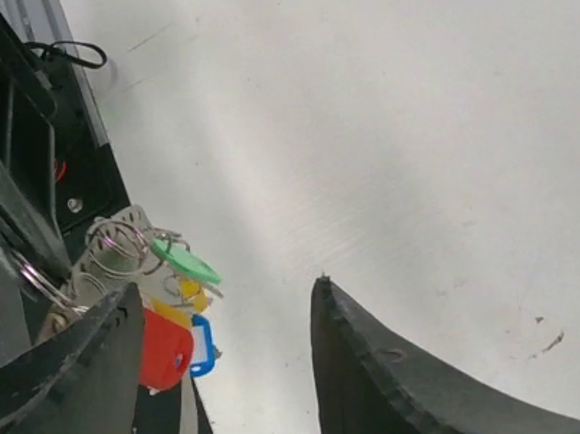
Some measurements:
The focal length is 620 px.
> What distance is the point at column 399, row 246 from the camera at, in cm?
45.3
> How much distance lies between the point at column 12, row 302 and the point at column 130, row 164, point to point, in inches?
6.4
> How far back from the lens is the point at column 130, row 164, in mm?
544
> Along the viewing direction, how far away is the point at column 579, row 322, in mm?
405
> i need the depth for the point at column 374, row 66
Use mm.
509
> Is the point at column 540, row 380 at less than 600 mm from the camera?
yes
